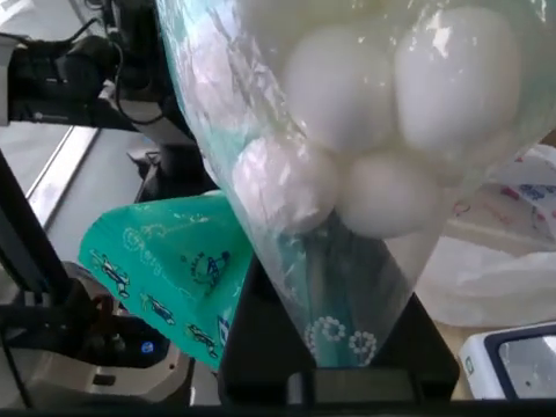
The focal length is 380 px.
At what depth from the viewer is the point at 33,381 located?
41.7 cm

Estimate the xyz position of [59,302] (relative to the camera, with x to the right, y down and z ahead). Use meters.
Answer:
(-0.253, 0.110, 0.438)

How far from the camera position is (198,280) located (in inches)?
4.20

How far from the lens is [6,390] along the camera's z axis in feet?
1.352

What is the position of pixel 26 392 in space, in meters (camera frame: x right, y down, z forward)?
(-0.277, 0.202, 0.414)

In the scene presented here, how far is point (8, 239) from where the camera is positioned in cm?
36.2

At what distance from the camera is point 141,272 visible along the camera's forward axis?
107 millimetres

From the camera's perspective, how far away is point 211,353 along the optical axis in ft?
0.371

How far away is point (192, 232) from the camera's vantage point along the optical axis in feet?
0.349

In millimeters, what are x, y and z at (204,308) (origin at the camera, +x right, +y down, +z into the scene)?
(-21, 28, 107)

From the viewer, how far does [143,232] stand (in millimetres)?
104

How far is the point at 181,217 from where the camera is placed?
10.7 cm
